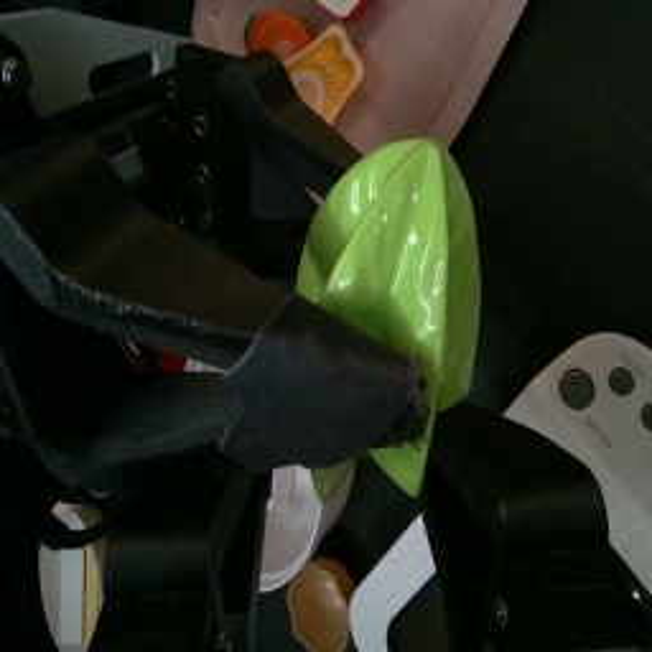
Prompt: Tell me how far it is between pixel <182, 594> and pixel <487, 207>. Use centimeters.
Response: 20.7 cm

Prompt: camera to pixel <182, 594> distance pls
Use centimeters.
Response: 6.9 cm

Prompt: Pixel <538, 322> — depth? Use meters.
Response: 0.208 m

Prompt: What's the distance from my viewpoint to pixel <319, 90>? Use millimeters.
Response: 249 mm

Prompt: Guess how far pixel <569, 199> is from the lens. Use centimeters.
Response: 20.0 cm

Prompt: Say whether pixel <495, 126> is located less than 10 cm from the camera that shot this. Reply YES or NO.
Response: NO

